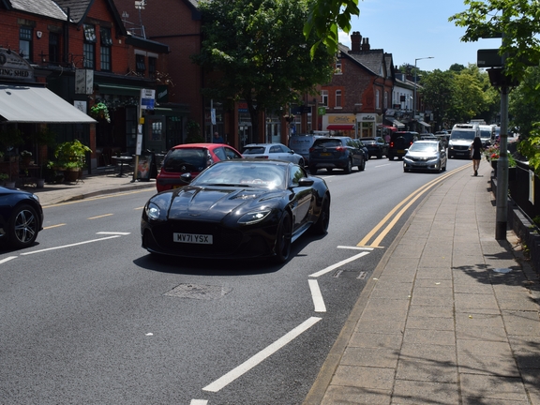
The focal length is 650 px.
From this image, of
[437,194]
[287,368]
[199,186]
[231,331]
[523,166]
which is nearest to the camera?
[287,368]

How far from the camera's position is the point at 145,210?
932 cm

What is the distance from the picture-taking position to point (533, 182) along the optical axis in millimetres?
9392

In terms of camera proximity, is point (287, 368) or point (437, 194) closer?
point (287, 368)

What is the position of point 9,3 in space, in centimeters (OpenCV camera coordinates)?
(-971, -744, 2458)

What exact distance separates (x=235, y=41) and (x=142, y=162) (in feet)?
44.5

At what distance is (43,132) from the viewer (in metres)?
24.6

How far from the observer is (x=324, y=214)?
1227cm

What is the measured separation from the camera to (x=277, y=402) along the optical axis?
4.54 m

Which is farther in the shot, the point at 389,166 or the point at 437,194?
the point at 389,166

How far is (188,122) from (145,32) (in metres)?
7.57

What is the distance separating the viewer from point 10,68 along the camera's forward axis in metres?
23.4

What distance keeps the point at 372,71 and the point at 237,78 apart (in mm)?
41889

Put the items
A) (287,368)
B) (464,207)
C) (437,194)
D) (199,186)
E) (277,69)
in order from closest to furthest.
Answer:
(287,368), (199,186), (464,207), (437,194), (277,69)

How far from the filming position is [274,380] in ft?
16.2

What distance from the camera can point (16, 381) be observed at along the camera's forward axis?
4.85 meters

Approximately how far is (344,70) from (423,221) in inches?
2477

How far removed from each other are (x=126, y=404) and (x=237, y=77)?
3188 centimetres

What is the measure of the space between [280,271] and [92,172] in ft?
72.1

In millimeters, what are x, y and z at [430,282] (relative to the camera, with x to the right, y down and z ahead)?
(1969, 981, 7988)

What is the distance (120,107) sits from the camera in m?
32.5

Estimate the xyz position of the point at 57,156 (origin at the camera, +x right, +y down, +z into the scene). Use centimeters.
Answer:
(-788, -172, 2440)

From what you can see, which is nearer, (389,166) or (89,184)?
(89,184)
